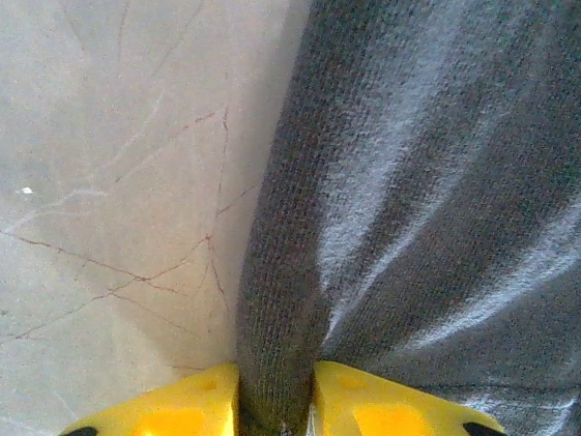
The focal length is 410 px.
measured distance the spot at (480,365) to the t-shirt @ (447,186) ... 5 centimetres.
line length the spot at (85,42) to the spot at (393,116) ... 5 centimetres.
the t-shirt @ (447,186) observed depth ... 8 centimetres.
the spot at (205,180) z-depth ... 7 centimetres.
